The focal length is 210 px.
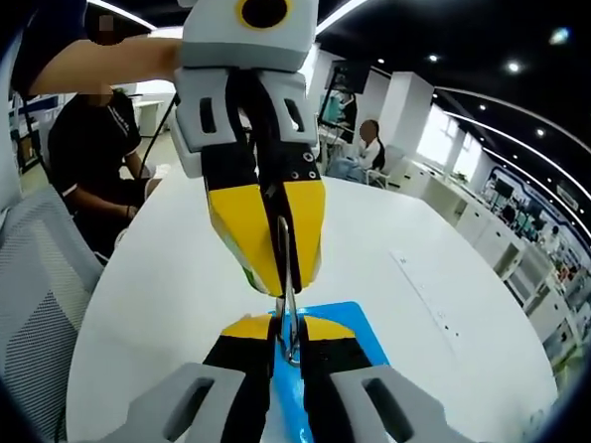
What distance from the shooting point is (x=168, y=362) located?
0.161 meters

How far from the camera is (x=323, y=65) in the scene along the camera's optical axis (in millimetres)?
3353

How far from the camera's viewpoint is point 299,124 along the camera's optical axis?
106 mm

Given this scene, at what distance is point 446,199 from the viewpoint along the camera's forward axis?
256.5 centimetres

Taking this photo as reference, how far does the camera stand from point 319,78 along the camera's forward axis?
136.93 inches

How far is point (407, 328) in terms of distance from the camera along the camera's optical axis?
28.7 centimetres

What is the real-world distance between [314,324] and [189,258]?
274 millimetres

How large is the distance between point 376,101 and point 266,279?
4923mm

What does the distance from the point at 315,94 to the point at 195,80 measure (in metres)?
4.311

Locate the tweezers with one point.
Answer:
(286, 299)

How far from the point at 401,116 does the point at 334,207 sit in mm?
3851

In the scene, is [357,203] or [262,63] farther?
[357,203]

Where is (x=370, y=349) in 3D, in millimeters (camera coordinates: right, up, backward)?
(90, -150, -204)

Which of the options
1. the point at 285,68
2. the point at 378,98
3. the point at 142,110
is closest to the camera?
the point at 285,68

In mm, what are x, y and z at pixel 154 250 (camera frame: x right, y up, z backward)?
(-232, -48, -289)

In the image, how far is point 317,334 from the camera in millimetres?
86

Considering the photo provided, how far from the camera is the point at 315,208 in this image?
0.307 feet

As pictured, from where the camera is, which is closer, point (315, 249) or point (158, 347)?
point (315, 249)
